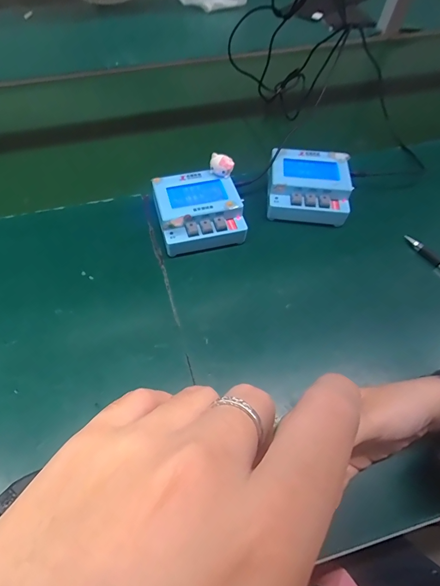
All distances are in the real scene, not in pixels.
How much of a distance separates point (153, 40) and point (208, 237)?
89.2 centimetres

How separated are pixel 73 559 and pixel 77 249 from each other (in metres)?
0.394

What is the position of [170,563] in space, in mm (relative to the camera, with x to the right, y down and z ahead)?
(-10, 54, 70)

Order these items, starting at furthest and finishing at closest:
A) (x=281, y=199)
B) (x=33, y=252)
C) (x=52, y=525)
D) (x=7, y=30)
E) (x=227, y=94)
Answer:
1. (x=7, y=30)
2. (x=227, y=94)
3. (x=281, y=199)
4. (x=33, y=252)
5. (x=52, y=525)

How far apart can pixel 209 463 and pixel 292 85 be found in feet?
2.099

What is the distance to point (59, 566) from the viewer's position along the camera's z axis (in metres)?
0.071

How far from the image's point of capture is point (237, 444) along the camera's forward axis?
9.5cm

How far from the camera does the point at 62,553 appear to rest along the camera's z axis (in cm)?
7.3

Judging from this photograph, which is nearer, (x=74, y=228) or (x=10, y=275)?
(x=10, y=275)

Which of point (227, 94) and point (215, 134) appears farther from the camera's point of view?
point (227, 94)

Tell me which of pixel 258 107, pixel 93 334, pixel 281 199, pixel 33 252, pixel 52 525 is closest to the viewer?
pixel 52 525

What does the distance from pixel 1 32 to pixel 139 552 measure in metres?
1.282

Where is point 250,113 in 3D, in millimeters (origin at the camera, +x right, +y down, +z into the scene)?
(53, -324, 609)

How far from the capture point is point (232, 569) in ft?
0.233

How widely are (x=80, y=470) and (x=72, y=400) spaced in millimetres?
266

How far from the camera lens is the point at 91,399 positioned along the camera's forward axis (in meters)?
0.326

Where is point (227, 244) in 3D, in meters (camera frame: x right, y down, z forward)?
(0.009, -0.062, 0.430)

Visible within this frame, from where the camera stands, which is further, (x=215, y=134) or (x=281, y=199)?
(x=215, y=134)

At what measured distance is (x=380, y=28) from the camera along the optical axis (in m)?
0.843

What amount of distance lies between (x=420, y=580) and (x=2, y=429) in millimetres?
449

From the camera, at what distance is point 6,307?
14.38 inches

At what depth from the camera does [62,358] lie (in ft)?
1.129

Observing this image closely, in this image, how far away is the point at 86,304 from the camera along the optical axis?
37.9cm
